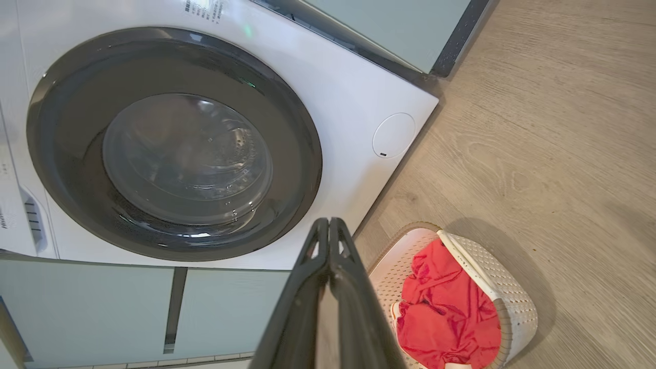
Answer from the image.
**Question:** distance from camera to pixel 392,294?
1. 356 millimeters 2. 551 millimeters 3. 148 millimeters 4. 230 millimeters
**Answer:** 2

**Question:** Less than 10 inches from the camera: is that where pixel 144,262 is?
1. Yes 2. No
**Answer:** 2

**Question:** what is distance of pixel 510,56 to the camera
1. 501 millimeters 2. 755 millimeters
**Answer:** 1

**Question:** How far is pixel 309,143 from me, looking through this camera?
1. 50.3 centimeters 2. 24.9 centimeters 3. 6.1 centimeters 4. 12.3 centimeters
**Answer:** 1

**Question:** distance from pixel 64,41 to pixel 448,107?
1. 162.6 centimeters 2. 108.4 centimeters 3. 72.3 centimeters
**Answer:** 3

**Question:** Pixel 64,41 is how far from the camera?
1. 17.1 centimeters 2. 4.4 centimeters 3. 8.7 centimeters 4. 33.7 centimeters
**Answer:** 4

